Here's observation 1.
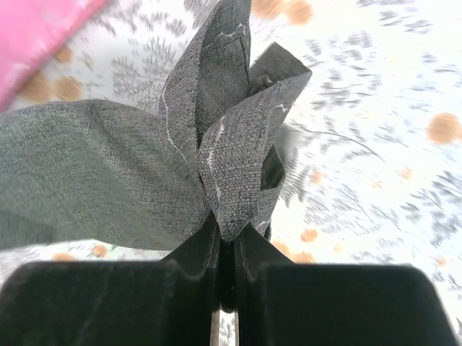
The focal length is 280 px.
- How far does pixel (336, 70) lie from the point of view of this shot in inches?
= 12.9
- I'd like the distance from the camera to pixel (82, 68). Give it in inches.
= 12.9
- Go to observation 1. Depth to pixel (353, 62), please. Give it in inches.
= 12.8
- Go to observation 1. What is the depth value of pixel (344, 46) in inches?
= 12.6
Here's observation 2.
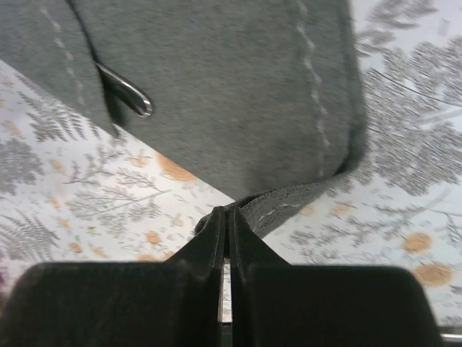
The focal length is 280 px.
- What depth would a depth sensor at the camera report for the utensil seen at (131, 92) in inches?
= 9.1
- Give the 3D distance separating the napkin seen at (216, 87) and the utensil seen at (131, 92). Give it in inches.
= 2.9
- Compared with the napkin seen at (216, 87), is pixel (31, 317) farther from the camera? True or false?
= False.
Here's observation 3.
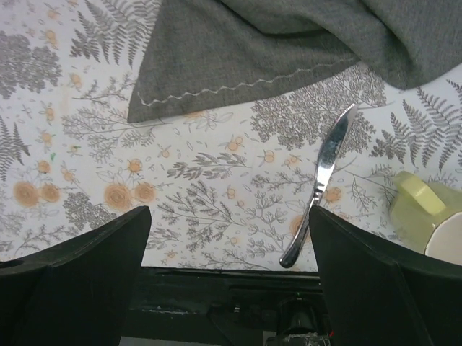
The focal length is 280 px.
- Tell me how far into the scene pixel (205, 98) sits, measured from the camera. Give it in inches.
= 13.6
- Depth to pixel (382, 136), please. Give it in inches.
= 12.9
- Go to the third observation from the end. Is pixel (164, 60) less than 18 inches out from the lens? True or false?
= True.
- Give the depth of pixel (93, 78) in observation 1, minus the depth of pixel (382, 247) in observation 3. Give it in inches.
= 9.5
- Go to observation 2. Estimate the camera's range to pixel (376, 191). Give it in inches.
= 8.6
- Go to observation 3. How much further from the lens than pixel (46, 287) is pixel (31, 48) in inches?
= 11.6
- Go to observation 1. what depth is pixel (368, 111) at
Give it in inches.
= 13.3
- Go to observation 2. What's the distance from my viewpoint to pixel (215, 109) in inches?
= 8.7
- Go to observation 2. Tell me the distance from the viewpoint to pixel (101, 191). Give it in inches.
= 12.2
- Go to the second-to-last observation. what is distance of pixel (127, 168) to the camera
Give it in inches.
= 11.1
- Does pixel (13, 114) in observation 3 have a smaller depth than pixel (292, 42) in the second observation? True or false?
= False.
